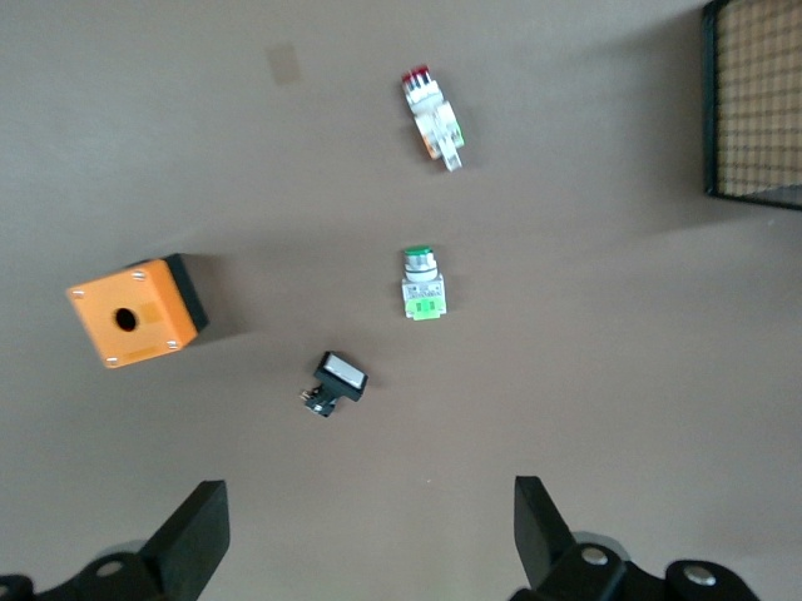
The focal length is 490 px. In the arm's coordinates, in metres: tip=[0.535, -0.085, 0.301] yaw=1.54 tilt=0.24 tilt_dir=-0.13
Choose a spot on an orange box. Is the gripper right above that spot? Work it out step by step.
Orange box: pixel (140, 313)
Where the gripper would land: (400, 267)
Offset right in the picture ≈ -0.217 m
Offset up in the picture ≈ -0.019 m
Picture right, in the arm's axes = (cos(yaw), sin(yaw)) = (cos(1.54), sin(1.54)) = (0.031, 1.000)
Picture up, in the arm's axes = (-sin(yaw), cos(yaw)) = (-1.000, 0.031)
Move = offset right · picture right + offset up · picture up = -0.217 · (0.031, 1.000) + (-0.019) · (-1.000, 0.031) = (0.012, -0.218) m
New position = tip + move = (0.535, -0.085) + (0.012, -0.218) = (0.547, -0.303) m
Distance to move = √(0.012² + (-0.218)²) = 0.218 m
Lined up (within 0.02 m)? 0.218 ≥ 0.02, so no
